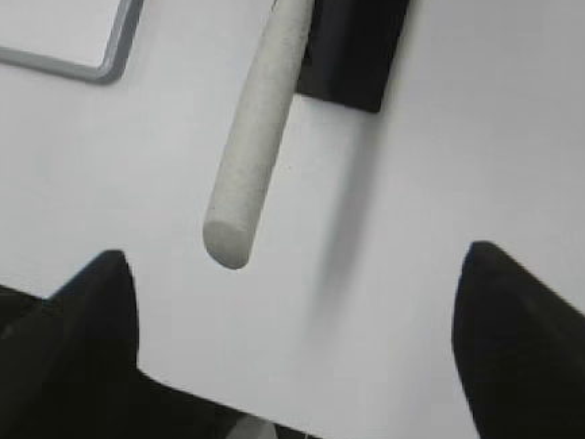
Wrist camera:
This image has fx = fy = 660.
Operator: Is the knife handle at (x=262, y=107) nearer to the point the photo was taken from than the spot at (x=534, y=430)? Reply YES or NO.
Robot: NO
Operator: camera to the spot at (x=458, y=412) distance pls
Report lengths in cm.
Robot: Approx. 36.9 centimeters
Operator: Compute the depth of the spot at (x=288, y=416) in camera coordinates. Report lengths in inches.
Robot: Approx. 14.9 inches
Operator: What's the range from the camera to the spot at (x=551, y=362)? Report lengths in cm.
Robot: Approx. 8.5 centimeters
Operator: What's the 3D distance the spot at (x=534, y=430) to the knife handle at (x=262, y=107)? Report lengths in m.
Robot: Approx. 0.171 meters
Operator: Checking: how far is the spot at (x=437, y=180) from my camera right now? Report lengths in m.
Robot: Approx. 0.374 meters
